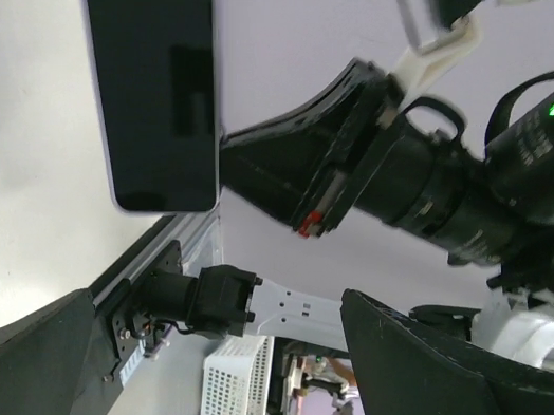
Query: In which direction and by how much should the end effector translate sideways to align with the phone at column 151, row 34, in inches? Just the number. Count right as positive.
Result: -1.5
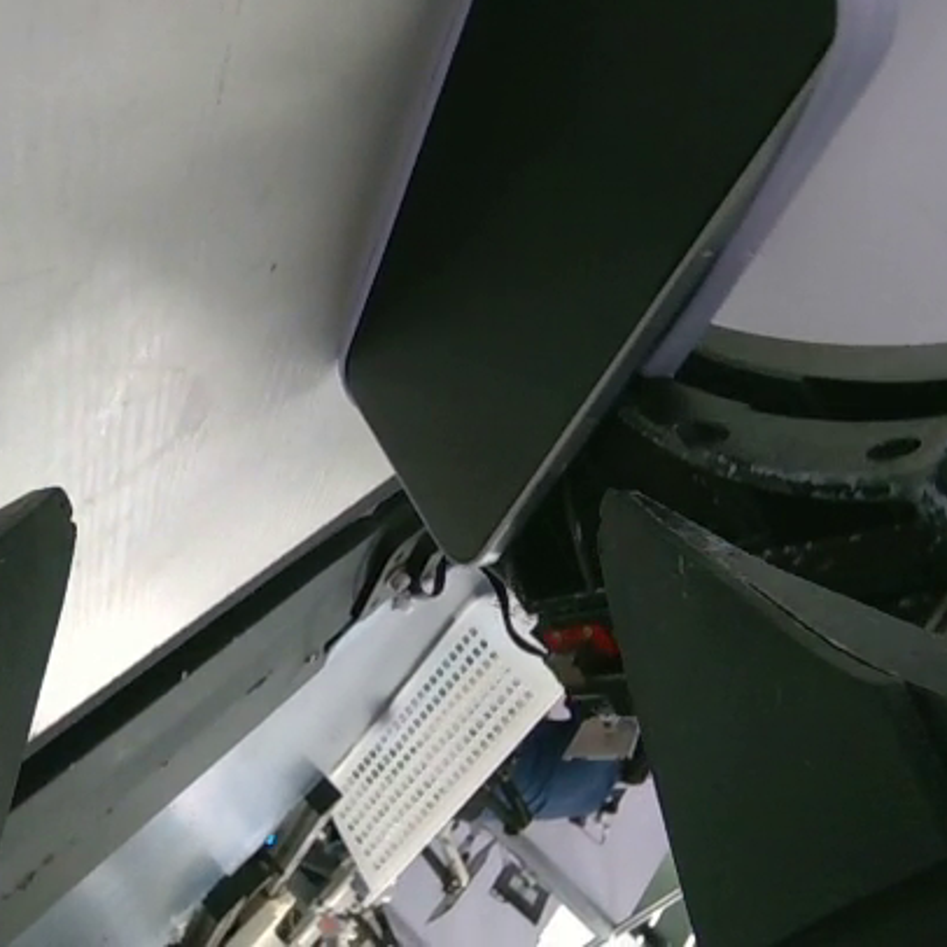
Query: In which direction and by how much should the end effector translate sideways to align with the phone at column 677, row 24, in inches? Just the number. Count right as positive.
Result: 2.0
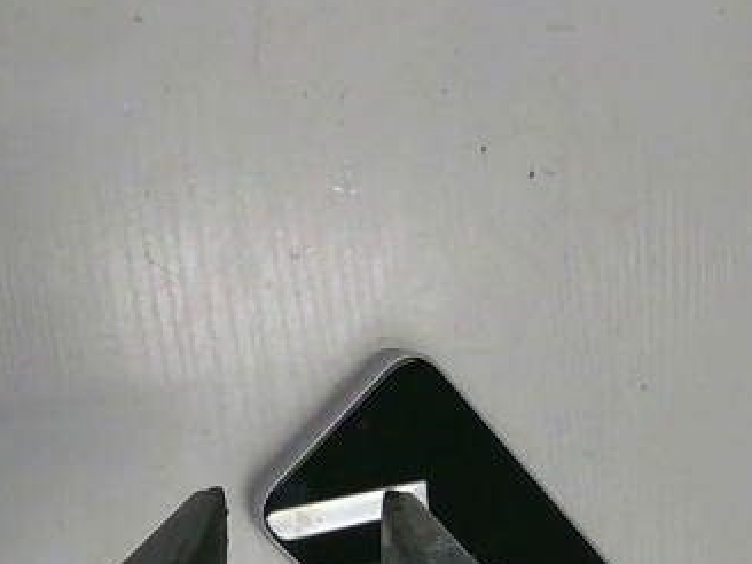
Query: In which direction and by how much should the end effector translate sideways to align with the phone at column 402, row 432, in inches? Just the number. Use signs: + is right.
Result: 1.1
